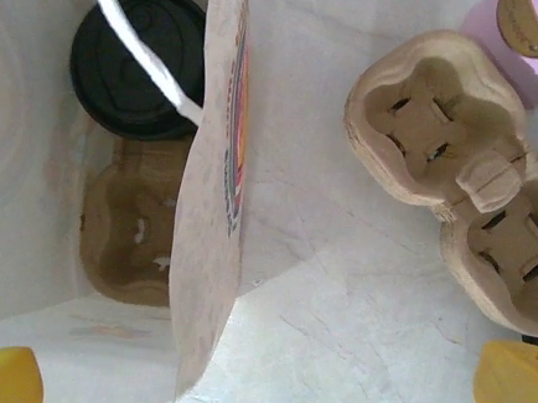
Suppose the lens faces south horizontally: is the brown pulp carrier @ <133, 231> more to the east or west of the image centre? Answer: east
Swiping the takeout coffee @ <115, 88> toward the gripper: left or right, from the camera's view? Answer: right
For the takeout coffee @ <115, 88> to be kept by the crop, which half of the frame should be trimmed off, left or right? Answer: right
